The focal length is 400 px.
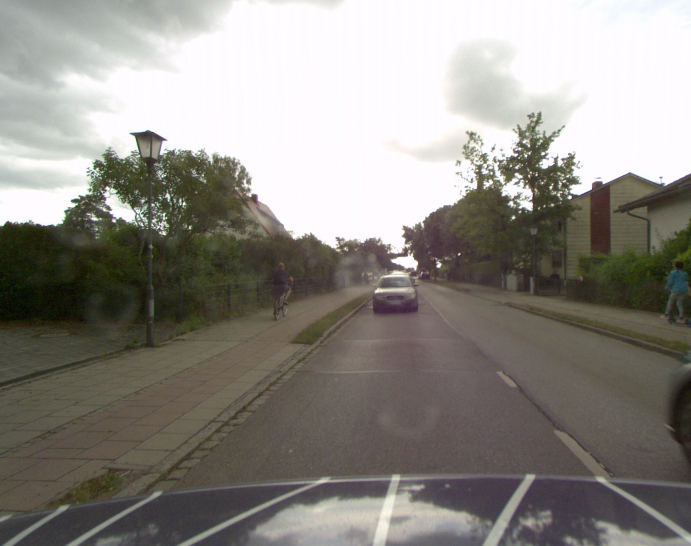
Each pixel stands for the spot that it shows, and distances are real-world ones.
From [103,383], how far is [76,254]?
23.0 feet

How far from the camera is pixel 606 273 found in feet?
45.5

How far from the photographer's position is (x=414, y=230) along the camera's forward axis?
7037 cm

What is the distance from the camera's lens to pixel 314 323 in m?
12.5

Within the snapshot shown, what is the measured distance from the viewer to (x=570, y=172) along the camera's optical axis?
88.0ft

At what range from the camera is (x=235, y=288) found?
15295 mm

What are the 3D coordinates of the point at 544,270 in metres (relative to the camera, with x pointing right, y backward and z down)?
(18.00, -33.36, -0.24)

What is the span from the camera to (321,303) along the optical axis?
19.3 meters

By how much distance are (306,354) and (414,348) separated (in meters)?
2.25

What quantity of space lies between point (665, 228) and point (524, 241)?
10568 mm

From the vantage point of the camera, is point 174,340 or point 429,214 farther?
point 429,214

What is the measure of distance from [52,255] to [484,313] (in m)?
13.6

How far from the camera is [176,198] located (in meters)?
10.3

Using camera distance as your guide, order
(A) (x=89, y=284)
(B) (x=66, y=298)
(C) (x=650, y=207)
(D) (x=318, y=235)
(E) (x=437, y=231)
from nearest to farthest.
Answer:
(A) (x=89, y=284) < (B) (x=66, y=298) < (C) (x=650, y=207) < (D) (x=318, y=235) < (E) (x=437, y=231)

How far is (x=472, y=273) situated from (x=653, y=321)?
36.2m

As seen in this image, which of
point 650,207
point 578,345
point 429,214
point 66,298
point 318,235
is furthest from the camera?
point 429,214

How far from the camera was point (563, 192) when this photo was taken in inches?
1003

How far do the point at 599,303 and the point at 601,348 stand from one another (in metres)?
8.59

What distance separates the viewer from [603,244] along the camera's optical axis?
2782cm

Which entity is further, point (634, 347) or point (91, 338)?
point (91, 338)

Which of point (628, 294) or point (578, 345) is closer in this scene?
point (578, 345)

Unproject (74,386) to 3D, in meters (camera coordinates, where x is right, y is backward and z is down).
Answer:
(-3.81, -6.29, 1.63)

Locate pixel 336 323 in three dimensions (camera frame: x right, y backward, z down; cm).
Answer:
(-16, -1204, 151)
